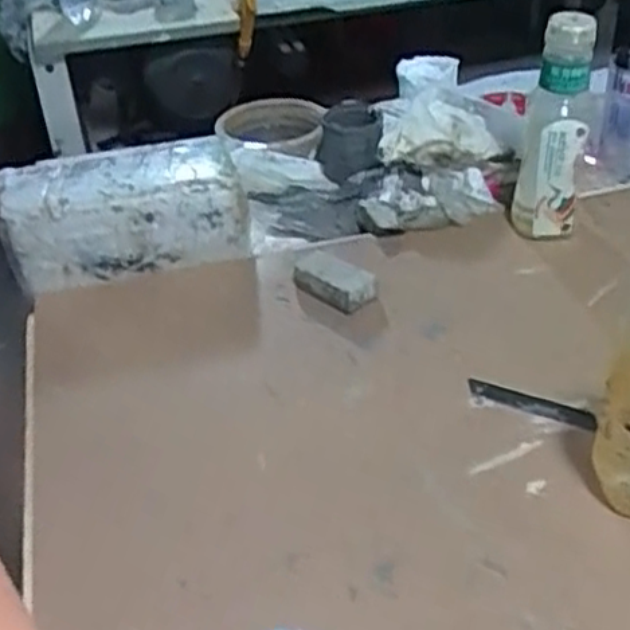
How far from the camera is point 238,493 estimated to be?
0.618 metres

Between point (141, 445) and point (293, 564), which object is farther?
point (141, 445)

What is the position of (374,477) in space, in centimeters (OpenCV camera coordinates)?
(4.1, 11.3, 62.6)

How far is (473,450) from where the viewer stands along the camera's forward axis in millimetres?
641

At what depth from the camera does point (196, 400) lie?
70.4cm

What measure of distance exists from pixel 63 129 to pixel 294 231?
70.1 centimetres

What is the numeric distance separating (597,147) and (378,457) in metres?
0.548

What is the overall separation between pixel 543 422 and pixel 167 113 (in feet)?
3.692

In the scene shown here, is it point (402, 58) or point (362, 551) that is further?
point (402, 58)

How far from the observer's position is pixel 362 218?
902 mm

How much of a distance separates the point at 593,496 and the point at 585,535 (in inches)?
1.27

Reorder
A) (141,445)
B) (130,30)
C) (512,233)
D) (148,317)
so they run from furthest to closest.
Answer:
(130,30)
(512,233)
(148,317)
(141,445)

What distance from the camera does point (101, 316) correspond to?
79.9 cm

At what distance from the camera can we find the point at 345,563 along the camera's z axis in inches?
22.52

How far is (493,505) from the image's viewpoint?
60.1 cm

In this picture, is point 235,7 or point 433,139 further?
point 235,7

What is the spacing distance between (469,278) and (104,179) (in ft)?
1.141

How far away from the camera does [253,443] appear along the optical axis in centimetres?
66.1

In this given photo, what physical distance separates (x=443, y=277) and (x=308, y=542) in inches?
12.92

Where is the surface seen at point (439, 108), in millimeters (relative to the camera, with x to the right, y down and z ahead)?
(131, -217, 932)

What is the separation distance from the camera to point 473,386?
69.1cm

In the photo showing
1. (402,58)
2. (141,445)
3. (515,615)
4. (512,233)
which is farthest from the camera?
(402,58)

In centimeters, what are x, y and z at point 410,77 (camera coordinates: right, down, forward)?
(11.8, -29.5, 109.9)
